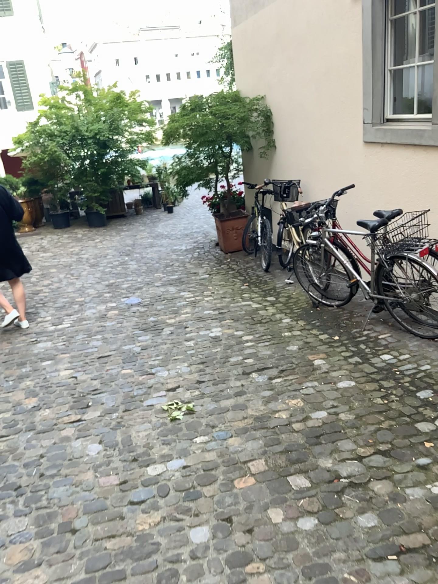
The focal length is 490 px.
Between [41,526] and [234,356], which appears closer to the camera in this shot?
[41,526]

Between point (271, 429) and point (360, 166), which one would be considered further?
point (360, 166)

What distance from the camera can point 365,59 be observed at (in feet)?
14.0

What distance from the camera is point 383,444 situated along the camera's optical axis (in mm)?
2479

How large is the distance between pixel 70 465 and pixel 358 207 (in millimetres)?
3555

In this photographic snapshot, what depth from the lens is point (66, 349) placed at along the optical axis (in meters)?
4.22

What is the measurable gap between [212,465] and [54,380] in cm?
166

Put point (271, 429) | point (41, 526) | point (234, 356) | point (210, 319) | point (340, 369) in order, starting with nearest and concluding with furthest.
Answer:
1. point (41, 526)
2. point (271, 429)
3. point (340, 369)
4. point (234, 356)
5. point (210, 319)

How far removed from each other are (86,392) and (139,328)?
1258 millimetres

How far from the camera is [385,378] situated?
3.15 m

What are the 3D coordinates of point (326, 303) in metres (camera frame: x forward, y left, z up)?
(4.60, -1.02, -0.17)

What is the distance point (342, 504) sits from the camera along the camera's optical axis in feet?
6.90

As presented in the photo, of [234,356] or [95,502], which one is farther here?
[234,356]

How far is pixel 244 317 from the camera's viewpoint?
4.61 metres

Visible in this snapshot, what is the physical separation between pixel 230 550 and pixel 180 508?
336 millimetres

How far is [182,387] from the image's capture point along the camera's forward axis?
3.32m

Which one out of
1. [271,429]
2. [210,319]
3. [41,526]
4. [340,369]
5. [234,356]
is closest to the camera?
[41,526]

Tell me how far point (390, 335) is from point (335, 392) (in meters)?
1.02

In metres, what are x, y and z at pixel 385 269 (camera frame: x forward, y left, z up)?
(3.82, -1.31, 0.13)

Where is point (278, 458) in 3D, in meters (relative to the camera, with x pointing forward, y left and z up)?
(2.45, -0.30, -0.87)

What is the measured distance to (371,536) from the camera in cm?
191

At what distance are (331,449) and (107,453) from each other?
1180mm

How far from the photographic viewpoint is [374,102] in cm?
424
